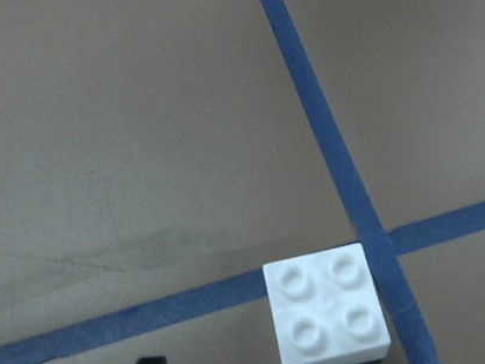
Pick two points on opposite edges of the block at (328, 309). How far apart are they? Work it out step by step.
Physical size ≈ 3.2 cm
Opposite edges: (273, 323), (377, 298)
Size in pixels = √((377 - 273)² + (323 - 298)²) = 107 px
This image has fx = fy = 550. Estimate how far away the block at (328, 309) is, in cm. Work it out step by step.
Distance from the camera = focal length × physical size / size in pixels = 550 × 3.2 / 107 = 16.4 cm
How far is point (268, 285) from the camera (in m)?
0.167
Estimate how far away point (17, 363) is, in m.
0.179
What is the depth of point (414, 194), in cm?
20.5
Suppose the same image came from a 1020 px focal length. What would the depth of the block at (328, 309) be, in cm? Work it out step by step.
Distance from the camera = focal length × physical size / size in pixels = 1020 × 3.2 / 107 = 30.5 cm
